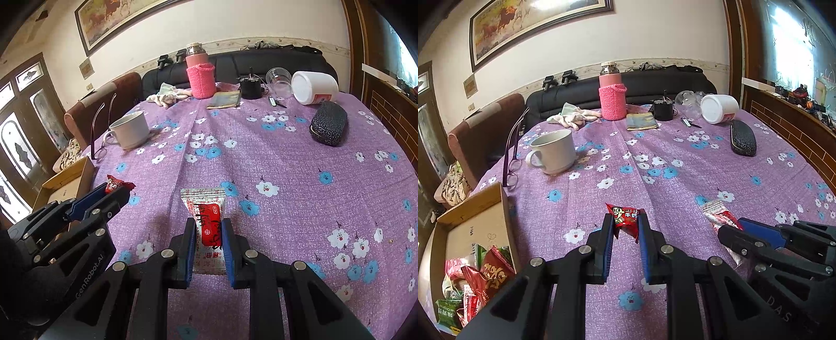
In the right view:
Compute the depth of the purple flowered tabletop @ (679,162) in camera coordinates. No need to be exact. 11 in.
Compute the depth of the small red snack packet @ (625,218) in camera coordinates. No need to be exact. 5 in.
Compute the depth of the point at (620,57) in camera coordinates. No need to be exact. 49 in.
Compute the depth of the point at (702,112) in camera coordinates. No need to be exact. 16 in.
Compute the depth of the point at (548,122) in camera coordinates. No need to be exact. 21 in.
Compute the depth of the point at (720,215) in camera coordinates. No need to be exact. 5 in.
